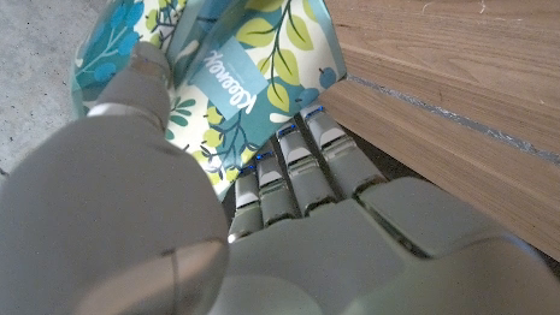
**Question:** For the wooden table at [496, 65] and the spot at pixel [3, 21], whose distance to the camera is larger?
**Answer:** I think the spot at pixel [3, 21].

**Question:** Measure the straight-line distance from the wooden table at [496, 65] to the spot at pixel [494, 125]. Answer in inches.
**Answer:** 3.6 in

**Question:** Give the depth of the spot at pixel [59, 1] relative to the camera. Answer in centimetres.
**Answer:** 69.9 cm.

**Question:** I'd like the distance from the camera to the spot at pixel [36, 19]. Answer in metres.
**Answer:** 0.695 m.

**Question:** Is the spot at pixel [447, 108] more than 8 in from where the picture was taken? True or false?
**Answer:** True

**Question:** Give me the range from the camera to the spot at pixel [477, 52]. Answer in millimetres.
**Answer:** Roughly 273 mm.

